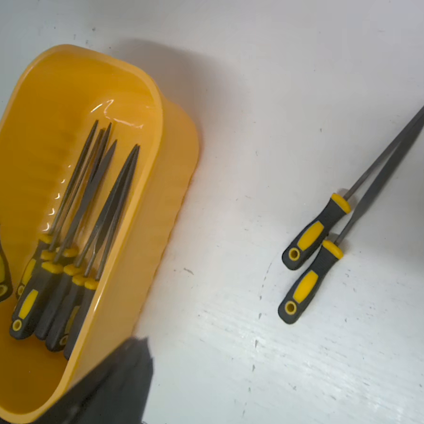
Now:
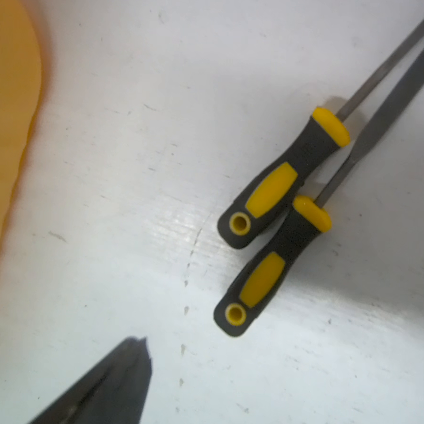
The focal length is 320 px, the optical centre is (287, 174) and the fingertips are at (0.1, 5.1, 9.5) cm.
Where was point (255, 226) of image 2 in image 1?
[302, 255]
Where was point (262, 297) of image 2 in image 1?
[306, 297]
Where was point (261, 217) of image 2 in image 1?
[305, 250]
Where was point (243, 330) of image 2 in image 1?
[295, 318]
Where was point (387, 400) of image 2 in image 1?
[384, 375]
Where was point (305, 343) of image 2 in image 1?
[331, 335]
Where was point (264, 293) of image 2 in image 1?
[307, 294]
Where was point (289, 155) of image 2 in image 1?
[320, 217]
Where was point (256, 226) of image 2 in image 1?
[303, 255]
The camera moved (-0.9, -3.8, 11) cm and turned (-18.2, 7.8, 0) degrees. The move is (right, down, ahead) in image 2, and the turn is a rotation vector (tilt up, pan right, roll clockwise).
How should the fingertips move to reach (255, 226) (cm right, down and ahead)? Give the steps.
Same point in image 1: (302, 255)
Lens distortion: small, but non-square pixels can throw off triangulation
Estimated depth ≈ 12.0 cm
Right of the camera = (x - centre x) * depth / focal length = (255 - 287) * 12.0 / 320 = -1.2 cm
Down from the camera = (y - centre y) * depth / focal length = (226 - 174) * 12.0 / 320 = 1.9 cm
From the fingertips = (right, down, depth) - fingertips = (-1.2, 1.9, 12.0) - (0.1, 5.1, 9.5) = (-1.3, -3.2, 2.5) cm
Between the fingers? no
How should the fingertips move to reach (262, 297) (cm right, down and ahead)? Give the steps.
Same point in image 1: (306, 297)
Lens distortion: small
Without the rotation = (306, 297) rotated by (18.2, -7.8, 0) degrees = (262, 190)
Disparity in y = 190 - 297 = -107 px
Pixels from centre = 190 - 174 = 16 px
Depth = (focal length * move down - pixels from centre * move ahead) / disparity = (320 * (-3.8) - 16 * 11) / (-107) = (-1216 - 176) / (-107) = -1392 / (-107) = 13.0 cm
Right of the camera ≈ -1.0 cm
Down from the camera ≈ 4.7 cm
From the fingertips = (right, down, depth) - fingertips = (-1.0, 4.7, 13.0) - (0.1, 5.1, 9.5) = (-1.1, -0.4, 3.5) cm
Between the fingers? no
